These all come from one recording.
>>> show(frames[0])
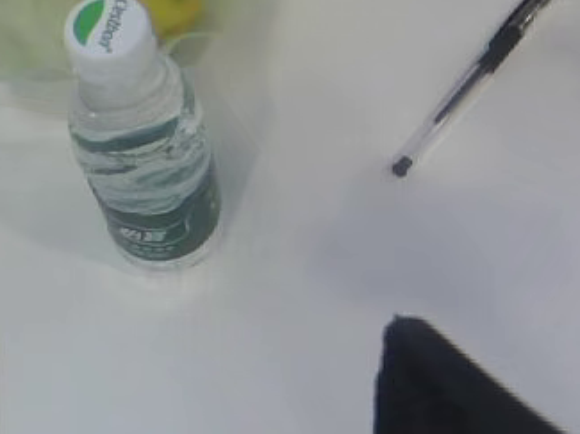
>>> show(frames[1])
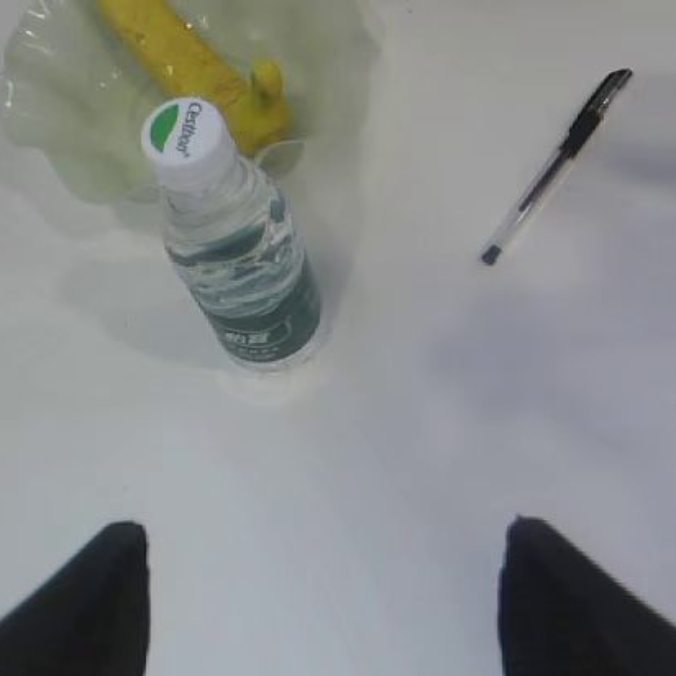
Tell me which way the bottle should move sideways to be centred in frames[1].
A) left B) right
B
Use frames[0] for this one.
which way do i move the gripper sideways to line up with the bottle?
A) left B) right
A
